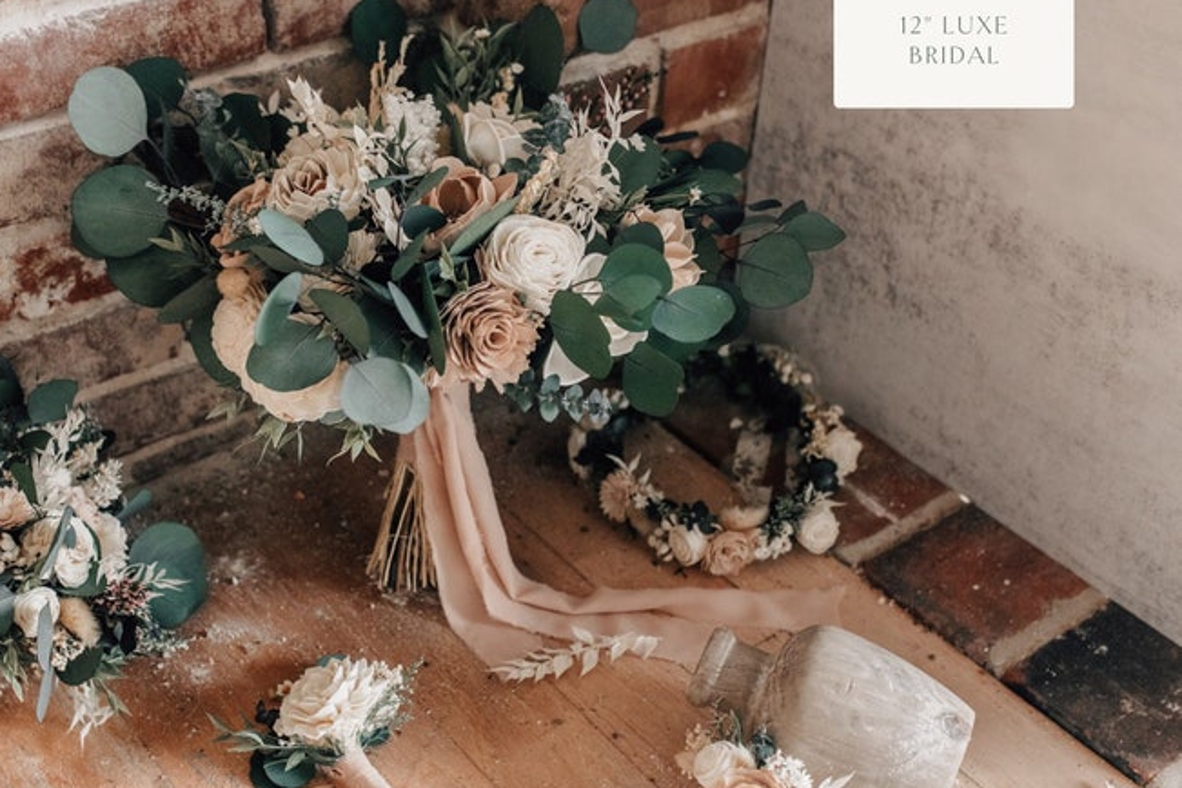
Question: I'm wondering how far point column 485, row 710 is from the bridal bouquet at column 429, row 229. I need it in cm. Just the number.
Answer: 26.9

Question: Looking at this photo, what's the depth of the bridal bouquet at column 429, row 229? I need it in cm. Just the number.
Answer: 107.7

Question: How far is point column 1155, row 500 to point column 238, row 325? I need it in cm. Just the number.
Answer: 51.1

